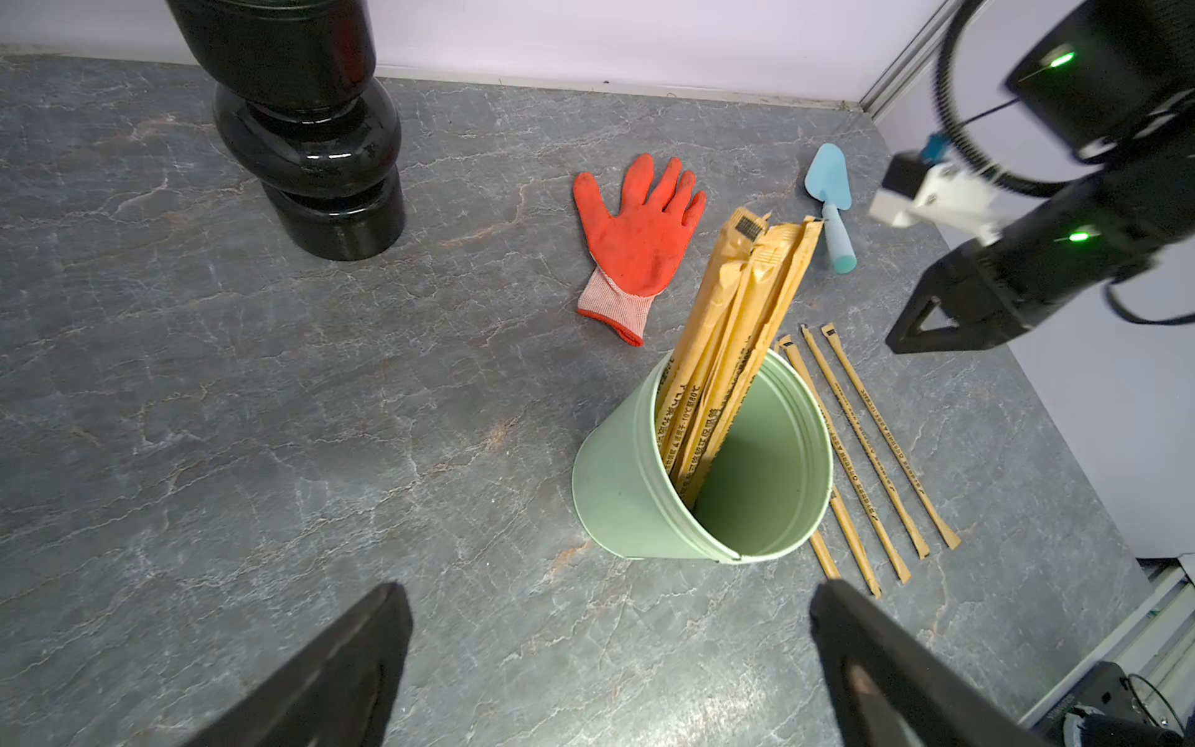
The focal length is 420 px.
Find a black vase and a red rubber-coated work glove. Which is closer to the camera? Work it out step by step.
Black vase: pixel (304, 110), depth ≈ 23.3 cm
Red rubber-coated work glove: pixel (637, 242), depth ≈ 42.4 cm
Depths: 23.3 < 42.4
Closer: black vase
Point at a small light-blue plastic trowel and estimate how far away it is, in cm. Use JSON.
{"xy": [828, 188], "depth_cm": 55.7}
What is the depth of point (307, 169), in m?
0.26
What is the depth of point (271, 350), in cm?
30.0
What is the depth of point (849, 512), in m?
0.40
